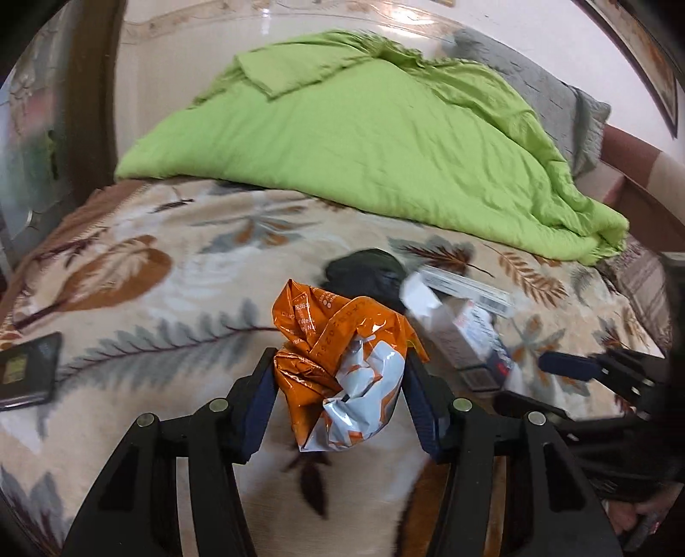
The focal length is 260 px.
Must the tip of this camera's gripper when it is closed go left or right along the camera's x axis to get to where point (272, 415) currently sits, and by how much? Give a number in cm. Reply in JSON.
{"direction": "left", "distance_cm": 4.2}

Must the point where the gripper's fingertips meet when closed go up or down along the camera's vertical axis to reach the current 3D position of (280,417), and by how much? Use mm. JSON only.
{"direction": "down", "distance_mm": 46}

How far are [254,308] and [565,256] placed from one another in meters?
0.644

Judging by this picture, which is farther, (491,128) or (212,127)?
(491,128)

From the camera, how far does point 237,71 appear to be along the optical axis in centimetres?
40.8

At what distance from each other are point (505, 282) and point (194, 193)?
1.630 ft

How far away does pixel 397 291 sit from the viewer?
7.45 inches

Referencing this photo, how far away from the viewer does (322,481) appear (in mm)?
117

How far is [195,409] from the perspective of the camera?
0.444 ft

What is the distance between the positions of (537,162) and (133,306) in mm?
856

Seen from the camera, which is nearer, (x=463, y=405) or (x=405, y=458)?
(x=463, y=405)

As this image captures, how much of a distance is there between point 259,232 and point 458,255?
10.92 inches

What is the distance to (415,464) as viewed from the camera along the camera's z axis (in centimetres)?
13.2

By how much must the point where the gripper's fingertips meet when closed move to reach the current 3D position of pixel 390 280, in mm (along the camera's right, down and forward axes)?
(36, -38, 60)

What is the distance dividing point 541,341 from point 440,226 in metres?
0.253

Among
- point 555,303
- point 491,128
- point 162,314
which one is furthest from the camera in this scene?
point 491,128

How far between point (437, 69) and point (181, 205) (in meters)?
0.735

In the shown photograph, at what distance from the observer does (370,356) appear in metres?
0.093

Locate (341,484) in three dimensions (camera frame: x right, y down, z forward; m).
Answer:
(0.000, 0.111, 0.117)

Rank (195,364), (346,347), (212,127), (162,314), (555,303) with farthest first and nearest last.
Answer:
(212,127), (555,303), (162,314), (195,364), (346,347)

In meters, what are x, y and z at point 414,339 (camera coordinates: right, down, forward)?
(0.031, 0.024, 0.109)

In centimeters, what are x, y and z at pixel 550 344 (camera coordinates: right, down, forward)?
(25.1, 7.1, 23.7)

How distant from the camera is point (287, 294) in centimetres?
11.6

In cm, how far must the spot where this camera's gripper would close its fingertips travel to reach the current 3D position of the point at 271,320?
8.2

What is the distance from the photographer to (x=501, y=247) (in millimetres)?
417

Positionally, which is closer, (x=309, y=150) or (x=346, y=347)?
(x=346, y=347)

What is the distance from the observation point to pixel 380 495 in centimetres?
11.3
